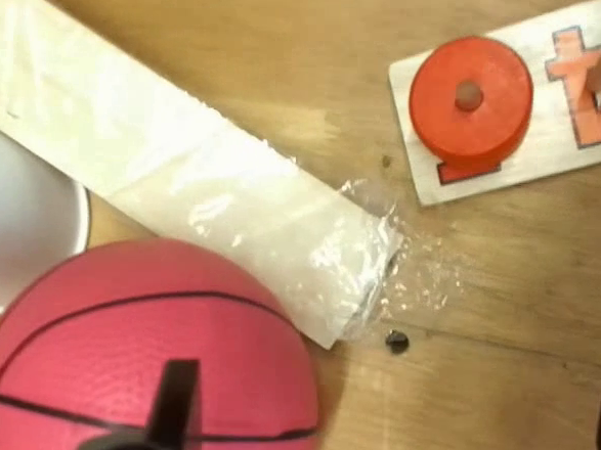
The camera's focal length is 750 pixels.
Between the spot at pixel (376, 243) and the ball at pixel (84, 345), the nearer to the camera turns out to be the ball at pixel (84, 345).
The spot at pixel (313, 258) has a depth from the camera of twenty-eight centimetres.
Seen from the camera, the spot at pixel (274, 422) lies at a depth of twenty-three centimetres.
